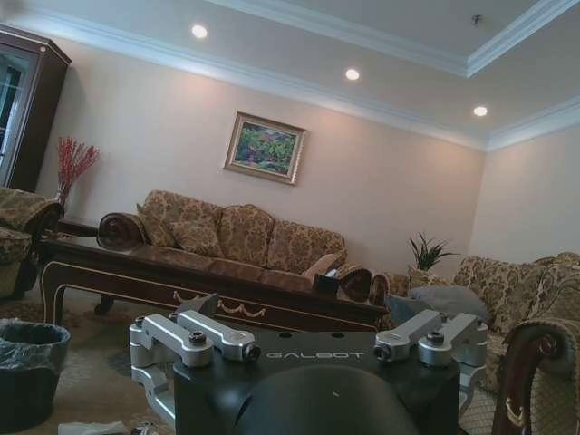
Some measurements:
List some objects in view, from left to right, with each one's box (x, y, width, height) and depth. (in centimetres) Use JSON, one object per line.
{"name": "black trash can", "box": [0, 320, 70, 114], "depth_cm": 105.5}
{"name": "dark wooden cabinet", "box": [0, 24, 71, 167], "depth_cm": 323.1}
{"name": "brown floral armchair", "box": [0, 188, 63, 111], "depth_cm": 213.8}
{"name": "brown floral cushion", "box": [0, 188, 56, 43], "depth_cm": 216.9}
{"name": "red decorative branches", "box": [58, 137, 42, 67], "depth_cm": 352.6}
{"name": "brown floral sofa", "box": [99, 190, 248, 102], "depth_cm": 352.0}
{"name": "brown floral cushion", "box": [137, 204, 40, 43], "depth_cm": 299.8}
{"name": "brown floral cushion", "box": [143, 190, 79, 37], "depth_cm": 345.5}
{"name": "brown floral cushion", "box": [169, 220, 54, 37], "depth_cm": 324.9}
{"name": "brown floral cushion", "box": [218, 205, 57, 62], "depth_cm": 354.6}
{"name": "framed painting", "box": [224, 112, 81, 73], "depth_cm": 389.8}
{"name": "brown floral cushion", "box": [266, 221, 80, 53], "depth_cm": 355.8}
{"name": "black tissue box", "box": [313, 275, 27, 21], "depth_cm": 198.8}
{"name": "brown floral sofa", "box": [382, 253, 198, 182], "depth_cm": 137.9}
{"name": "gray pillow", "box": [409, 285, 80, 38], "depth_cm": 233.3}
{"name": "brown floral cushion", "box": [409, 267, 41, 22], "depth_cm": 269.6}
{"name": "green potted plant", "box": [409, 232, 48, 39], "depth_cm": 379.0}
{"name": "brown floral cushion", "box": [479, 333, 29, 61], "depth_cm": 163.9}
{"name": "brown floral cushion", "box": [481, 260, 65, 75], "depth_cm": 234.7}

